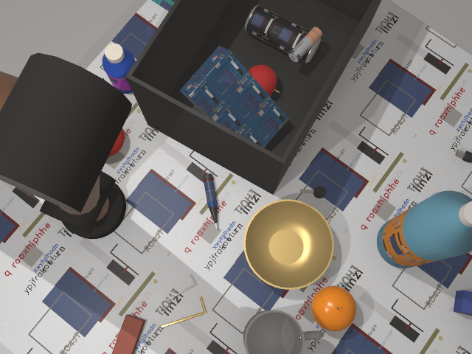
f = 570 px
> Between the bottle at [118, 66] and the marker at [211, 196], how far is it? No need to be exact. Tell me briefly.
Looks like 27cm.
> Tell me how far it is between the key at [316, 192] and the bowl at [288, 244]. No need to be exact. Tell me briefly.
10cm or so.
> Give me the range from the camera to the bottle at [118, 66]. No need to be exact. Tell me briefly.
About 96cm.
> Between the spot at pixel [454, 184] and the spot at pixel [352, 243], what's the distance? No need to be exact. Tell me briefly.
About 21cm, straight-line.
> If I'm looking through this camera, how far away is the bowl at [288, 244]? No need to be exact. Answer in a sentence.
The camera is 98cm from the bowl at [288, 244].
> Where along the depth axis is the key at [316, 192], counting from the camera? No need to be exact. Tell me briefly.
Somewhere near 100cm.
